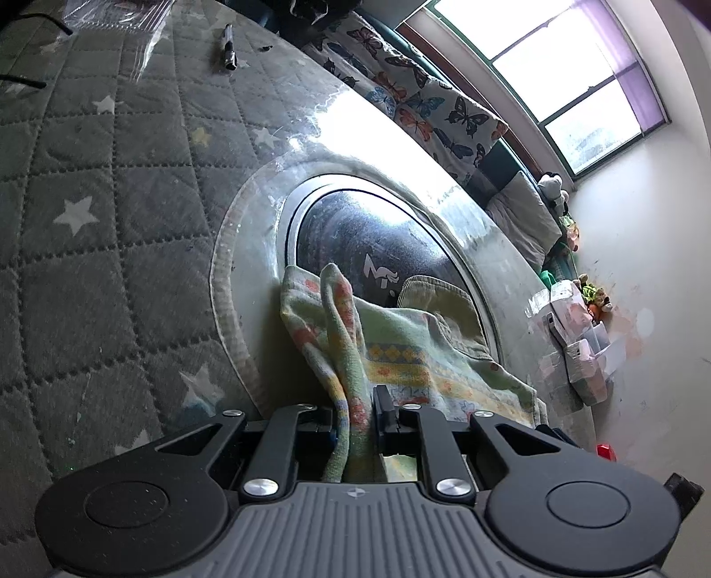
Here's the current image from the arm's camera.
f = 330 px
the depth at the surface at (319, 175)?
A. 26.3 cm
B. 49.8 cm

A. 26.3 cm

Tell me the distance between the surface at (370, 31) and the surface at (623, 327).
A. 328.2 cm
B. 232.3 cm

B. 232.3 cm

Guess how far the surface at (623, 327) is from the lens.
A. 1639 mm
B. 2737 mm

A. 1639 mm

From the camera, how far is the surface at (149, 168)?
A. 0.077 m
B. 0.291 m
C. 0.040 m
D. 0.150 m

D. 0.150 m

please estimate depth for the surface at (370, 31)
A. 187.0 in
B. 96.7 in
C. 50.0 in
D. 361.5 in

C. 50.0 in

